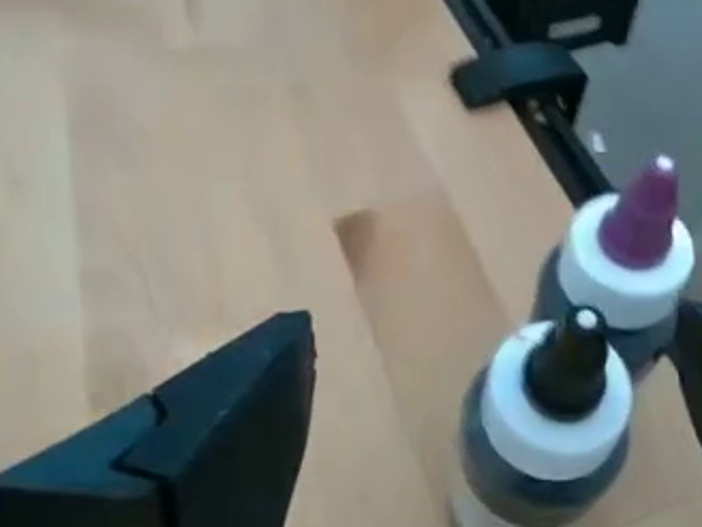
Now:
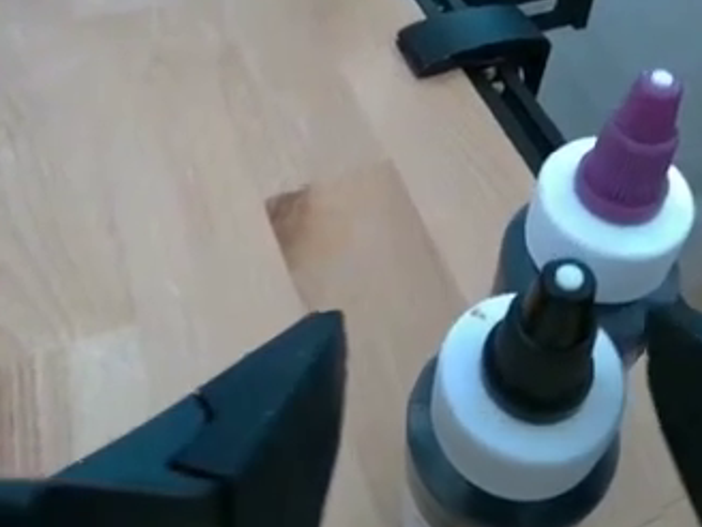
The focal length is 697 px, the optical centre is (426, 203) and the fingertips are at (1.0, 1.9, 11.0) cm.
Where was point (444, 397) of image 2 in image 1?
[491, 400]
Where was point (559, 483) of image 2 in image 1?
[581, 467]
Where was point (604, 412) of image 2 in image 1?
[616, 414]
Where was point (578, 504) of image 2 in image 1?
[597, 484]
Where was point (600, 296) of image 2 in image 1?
[616, 327]
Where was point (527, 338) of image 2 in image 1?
[556, 358]
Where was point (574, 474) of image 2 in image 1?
[593, 461]
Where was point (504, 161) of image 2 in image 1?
[544, 189]
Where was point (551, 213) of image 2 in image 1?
[579, 258]
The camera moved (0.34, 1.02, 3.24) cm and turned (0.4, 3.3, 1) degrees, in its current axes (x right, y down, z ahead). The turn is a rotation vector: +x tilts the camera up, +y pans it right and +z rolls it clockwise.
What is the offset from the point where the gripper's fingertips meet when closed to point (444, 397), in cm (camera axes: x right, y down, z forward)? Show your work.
In image 1: (491, 400)
Lens distortion: small, but the shift is too small to rely on once the turn is undone
Estimated depth ≈ 9.5 cm
Right of the camera = (x - centre x) · depth / focal length = (444 - 426) · 9.5 / 697 = 0.2 cm
Down from the camera = (y - centre y) · depth / focal length = (397 - 203) · 9.5 / 697 = 2.6 cm
From the fingertips = (right, down, depth) - fingertips = (0.2, 2.6, 9.5) - (1.0, 1.9, 11.0) = (-0.8, 0.7, -1.5) cm
Between the fingers? yes
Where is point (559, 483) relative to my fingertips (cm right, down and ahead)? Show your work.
In image 1: (581, 467)
Lens distortion: small
With the camera's turn undone = (581, 467) rotated by (-0.4, -3.3, -1) degrees = (544, 467)
Parallax in y = 467 - 483 = -16 px
Pixels from centre = 467 - 203 = 264 px
Depth = (focal length · move down - pixels from centre · move ahead) / parallax = (697 · 1.02 - 264 · 3.24) / (-16) = (710.94 - 855.36) / (-16) = -144.42 / (-16) = 9.0 cm
Right of the camera = (x - centre x) · depth / focal length = (559 - 426) · 9.0 / 697 = 1.7 cm
Down from the camera = (y - centre y) · depth / focal length = (483 - 203) · 9.0 / 697 = 3.6 cm
From the fingertips = (right, down, depth) - fingertips = (1.7, 3.6, 9.0) - (1.0, 1.9, 11.0) = (0.7, 1.7, -2.0) cm
Between the fingers? yes
